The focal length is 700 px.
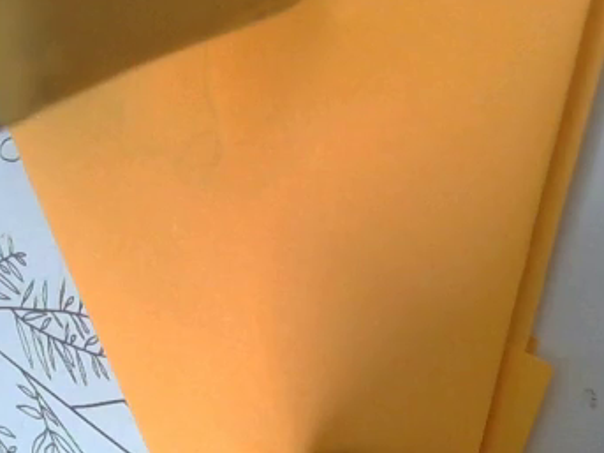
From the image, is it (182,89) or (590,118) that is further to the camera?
(182,89)

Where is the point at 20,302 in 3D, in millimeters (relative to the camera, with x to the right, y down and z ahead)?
(-53, 14, 131)

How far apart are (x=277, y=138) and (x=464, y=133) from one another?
2.5cm

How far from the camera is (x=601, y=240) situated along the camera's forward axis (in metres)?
0.07

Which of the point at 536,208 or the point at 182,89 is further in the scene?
the point at 182,89

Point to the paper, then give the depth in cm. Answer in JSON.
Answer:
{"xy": [338, 228], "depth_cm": 8.4}

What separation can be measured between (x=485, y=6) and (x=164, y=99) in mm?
48

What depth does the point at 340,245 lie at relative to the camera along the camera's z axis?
84 mm

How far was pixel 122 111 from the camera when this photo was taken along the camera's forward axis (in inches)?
4.09

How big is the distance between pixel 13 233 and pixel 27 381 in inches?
1.17

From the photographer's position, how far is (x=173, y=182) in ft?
0.33

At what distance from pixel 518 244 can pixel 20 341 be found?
10.1 cm

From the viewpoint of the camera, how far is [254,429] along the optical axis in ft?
0.33

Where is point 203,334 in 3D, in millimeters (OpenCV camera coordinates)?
(-15, 16, 102)

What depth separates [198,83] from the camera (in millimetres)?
93

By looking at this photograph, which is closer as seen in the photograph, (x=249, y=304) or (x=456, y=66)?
(x=456, y=66)

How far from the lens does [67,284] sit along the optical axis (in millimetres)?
121

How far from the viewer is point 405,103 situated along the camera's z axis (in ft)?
0.25
